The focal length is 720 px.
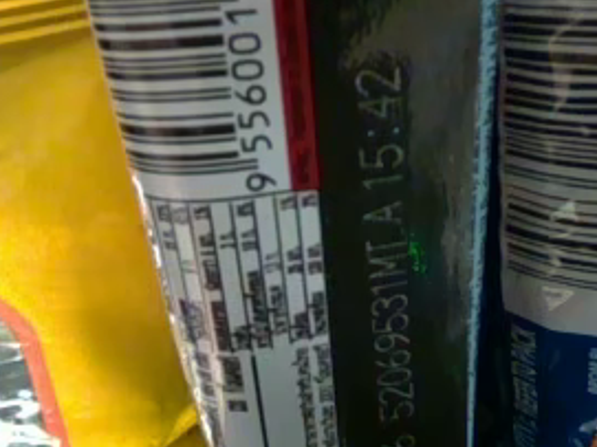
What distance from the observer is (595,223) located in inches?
2.43

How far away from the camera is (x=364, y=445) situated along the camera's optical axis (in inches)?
2.55

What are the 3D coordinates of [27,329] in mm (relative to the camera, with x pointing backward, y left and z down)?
(-77, 28, 11)

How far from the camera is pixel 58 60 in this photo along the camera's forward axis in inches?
2.81

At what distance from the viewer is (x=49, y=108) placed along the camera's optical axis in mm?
72

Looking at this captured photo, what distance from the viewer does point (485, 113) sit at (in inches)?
2.19

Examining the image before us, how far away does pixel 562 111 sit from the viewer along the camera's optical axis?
0.192 ft

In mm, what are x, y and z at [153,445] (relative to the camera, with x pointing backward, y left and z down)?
(-86, 17, 27)

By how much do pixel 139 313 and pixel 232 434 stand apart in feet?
0.081

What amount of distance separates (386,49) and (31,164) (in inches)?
1.57

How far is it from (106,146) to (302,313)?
30mm

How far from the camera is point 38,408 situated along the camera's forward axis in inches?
3.20

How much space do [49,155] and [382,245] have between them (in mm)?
36

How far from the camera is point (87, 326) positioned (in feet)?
0.260

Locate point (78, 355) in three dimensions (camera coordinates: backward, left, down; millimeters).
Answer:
(-80, 24, 14)

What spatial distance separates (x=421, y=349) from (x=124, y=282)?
0.035 meters

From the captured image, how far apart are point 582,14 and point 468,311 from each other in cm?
2.6

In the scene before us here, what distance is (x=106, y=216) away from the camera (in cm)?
7.7
